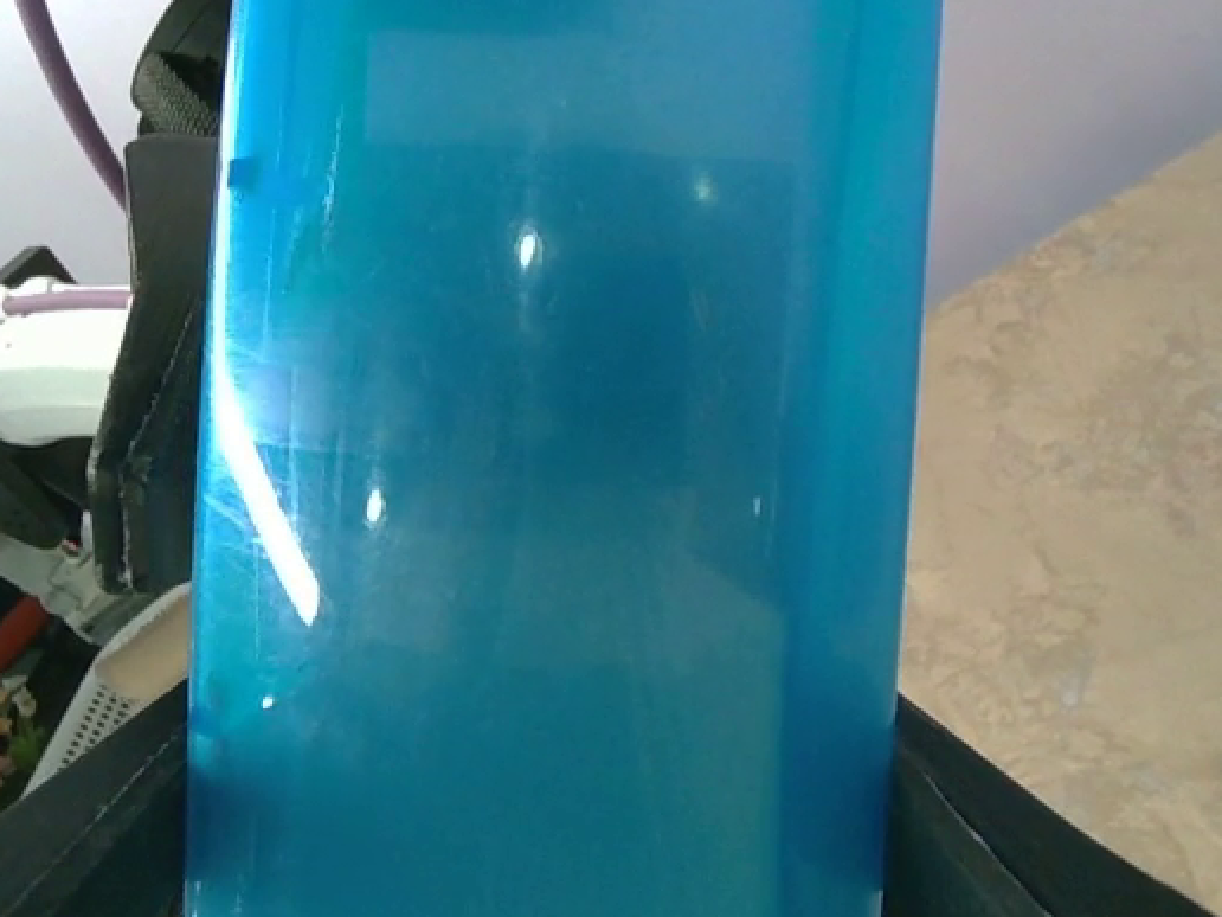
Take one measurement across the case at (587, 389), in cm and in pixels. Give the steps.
Actual span ≈ 5.9 cm
Endpoints: (210, 365), (914, 410)
Apparent span = sqrt((914 - 210)^2 + (410 - 365)^2) = 705 px
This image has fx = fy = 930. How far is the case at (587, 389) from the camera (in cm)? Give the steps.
Depth = focal length * actual span / apparent span = 930 * 5.9 / 705 = 7.8 cm
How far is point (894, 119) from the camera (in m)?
0.08
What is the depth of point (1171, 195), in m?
0.60
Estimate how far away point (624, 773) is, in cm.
7.6
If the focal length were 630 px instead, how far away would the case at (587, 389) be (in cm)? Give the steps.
Depth = focal length * actual span / apparent span = 630 * 5.9 / 705 = 5.3 cm
